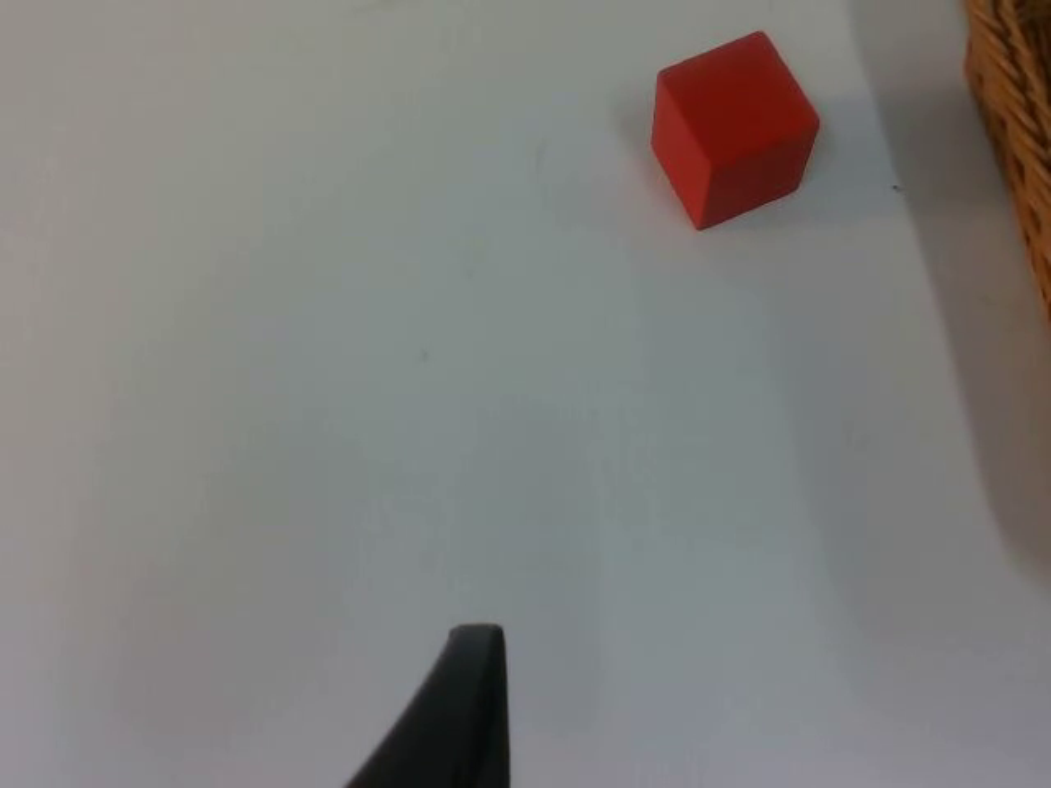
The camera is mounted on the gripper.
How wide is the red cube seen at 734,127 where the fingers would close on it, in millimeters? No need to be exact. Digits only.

67

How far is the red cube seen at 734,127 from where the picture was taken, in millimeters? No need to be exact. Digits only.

391

